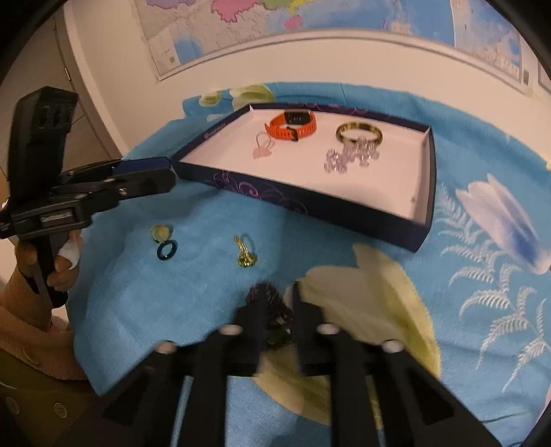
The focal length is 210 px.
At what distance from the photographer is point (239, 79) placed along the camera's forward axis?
381mm

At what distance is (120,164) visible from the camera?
5.88 inches

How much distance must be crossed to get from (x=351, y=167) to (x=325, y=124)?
0.11 metres

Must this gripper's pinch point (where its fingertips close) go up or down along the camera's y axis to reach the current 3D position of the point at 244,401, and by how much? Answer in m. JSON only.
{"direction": "down", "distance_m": 0.063}

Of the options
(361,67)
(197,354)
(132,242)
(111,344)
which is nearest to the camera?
(197,354)

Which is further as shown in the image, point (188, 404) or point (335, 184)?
point (335, 184)

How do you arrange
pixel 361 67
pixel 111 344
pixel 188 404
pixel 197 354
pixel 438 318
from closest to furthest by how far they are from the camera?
pixel 188 404 → pixel 197 354 → pixel 438 318 → pixel 111 344 → pixel 361 67

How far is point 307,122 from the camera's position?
0.891ft

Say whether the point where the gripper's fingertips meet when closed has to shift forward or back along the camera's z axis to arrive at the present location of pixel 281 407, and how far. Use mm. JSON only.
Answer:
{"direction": "back", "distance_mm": 35}

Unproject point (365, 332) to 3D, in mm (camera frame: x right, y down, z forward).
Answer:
(54, 58, 112)

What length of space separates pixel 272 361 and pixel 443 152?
0.30 meters

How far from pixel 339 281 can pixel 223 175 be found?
14.6cm

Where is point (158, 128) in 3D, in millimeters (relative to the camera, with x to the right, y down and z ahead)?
(-494, -459, 691)

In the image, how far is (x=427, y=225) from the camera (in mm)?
112

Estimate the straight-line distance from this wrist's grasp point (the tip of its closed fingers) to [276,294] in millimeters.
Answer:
2

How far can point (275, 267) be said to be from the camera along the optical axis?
15.4cm

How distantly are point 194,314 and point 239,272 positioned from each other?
0.157 feet

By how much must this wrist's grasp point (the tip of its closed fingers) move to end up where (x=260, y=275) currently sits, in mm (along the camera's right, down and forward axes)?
(-13, -9, 23)

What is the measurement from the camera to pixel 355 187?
0.18 metres

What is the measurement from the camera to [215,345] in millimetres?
67

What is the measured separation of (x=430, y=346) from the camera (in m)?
0.09

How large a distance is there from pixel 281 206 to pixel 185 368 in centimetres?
15.2

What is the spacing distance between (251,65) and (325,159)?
0.33 metres

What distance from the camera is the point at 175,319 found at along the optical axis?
0.14 meters

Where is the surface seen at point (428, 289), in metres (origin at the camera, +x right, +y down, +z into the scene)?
(0.105, 0.035, 0.116)

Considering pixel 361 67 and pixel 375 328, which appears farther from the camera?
pixel 361 67

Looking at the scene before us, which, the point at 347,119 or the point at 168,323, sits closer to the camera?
the point at 168,323
